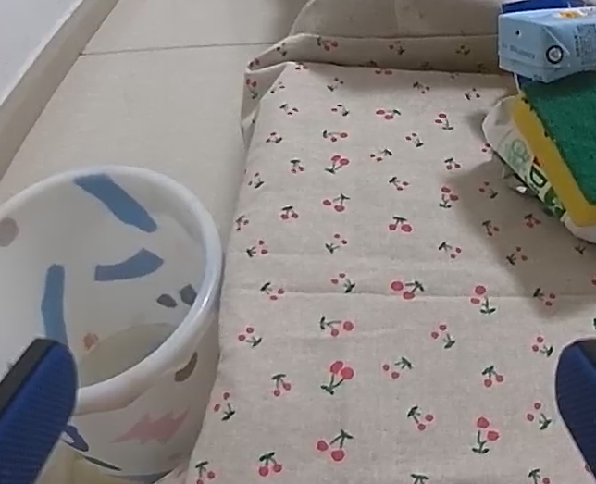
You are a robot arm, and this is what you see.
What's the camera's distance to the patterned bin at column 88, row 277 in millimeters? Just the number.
448

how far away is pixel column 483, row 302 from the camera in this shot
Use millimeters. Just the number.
296

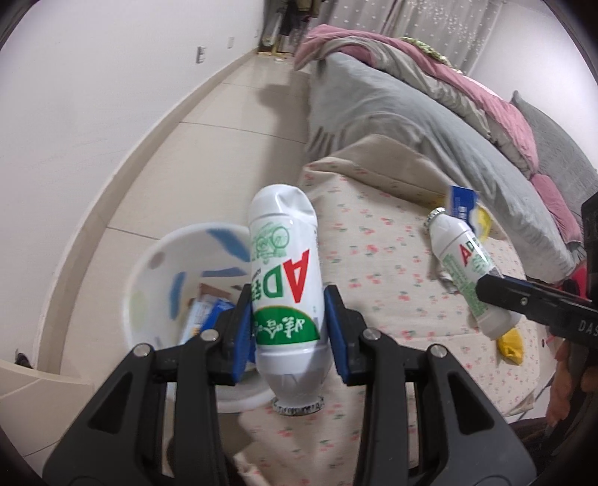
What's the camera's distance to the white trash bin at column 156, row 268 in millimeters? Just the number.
211

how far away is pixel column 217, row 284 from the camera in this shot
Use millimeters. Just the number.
323

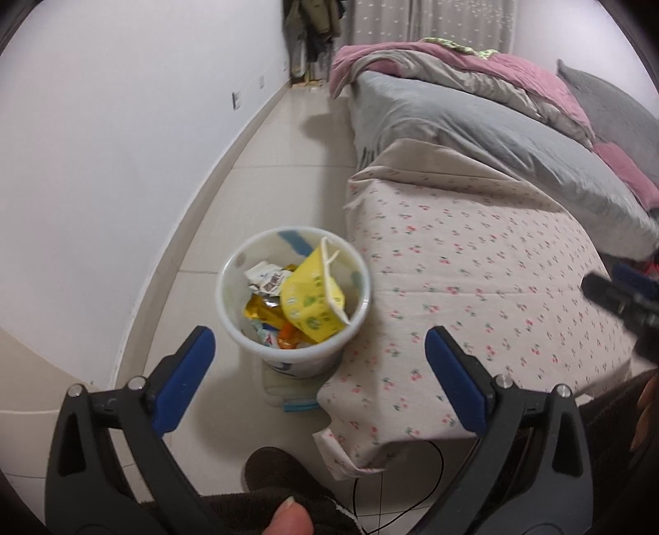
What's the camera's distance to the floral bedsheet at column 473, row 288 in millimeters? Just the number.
279

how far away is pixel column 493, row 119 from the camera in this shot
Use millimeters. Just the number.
516

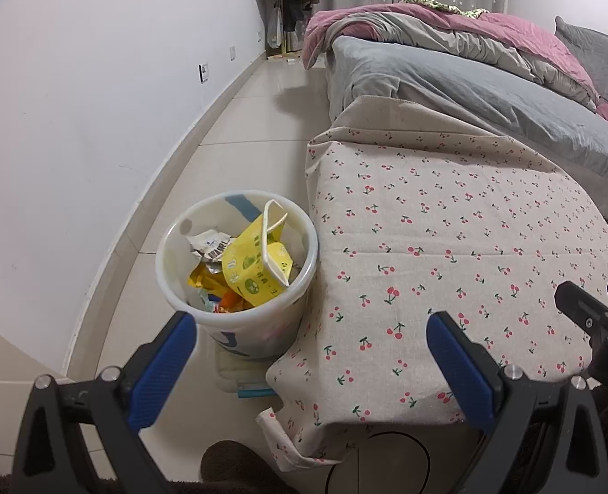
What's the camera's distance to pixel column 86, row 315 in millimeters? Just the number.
466

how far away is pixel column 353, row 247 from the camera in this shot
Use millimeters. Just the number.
283

